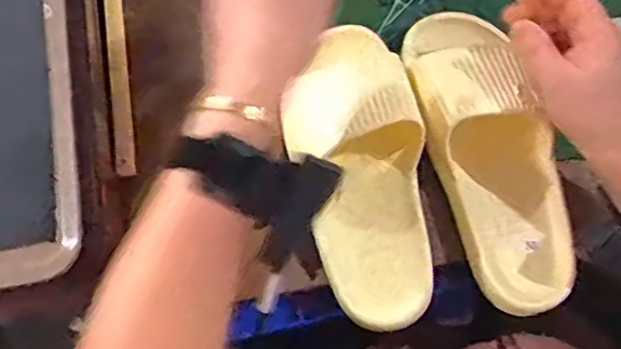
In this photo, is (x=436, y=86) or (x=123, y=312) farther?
(x=436, y=86)

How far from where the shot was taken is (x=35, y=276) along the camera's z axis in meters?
0.415

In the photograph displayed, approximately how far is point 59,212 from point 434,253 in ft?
0.911

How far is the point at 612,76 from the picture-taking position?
44.7 cm

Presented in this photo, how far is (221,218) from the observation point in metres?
0.364

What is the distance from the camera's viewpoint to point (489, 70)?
0.511 m

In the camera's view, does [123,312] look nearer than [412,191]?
Yes

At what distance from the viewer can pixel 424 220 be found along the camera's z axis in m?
0.518

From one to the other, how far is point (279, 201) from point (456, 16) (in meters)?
0.220

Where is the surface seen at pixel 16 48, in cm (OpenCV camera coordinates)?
(-23.4, -10.1, 52.3)

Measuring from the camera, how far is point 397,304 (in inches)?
19.39

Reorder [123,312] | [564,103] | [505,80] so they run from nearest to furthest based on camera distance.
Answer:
1. [123,312]
2. [564,103]
3. [505,80]

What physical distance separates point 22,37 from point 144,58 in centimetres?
10.3

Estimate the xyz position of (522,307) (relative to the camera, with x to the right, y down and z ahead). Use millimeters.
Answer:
(160, 101, 494)

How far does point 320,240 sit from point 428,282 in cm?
8.9

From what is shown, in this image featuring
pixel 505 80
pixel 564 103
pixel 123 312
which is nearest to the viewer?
pixel 123 312

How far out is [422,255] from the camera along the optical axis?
1.674ft

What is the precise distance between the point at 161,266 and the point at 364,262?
7.69 inches

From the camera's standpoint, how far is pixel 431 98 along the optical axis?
1.695 ft

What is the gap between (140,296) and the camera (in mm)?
348

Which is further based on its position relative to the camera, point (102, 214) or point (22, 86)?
point (22, 86)

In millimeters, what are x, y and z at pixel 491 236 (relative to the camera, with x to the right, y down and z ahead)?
(144, 49, 517)

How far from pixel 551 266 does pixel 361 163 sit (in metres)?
0.168
